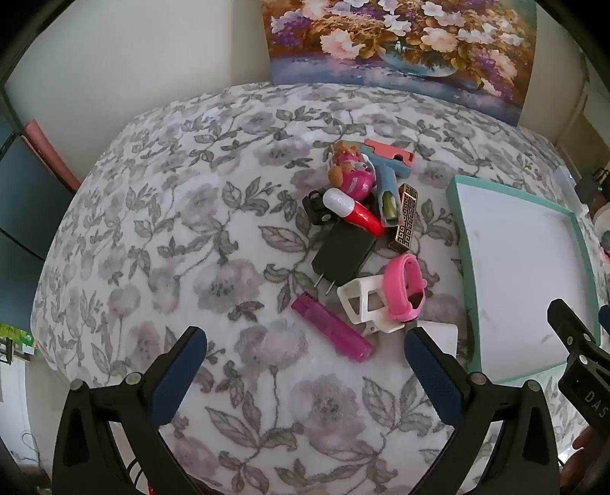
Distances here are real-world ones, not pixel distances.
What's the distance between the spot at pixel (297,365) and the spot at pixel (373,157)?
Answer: ~24.8 centimetres
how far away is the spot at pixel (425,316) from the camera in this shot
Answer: ~19.5 centimetres
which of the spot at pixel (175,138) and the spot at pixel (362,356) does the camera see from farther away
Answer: the spot at pixel (175,138)
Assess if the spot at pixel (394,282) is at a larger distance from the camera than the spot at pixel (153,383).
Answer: yes
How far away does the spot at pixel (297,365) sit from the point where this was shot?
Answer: ~19.1 centimetres
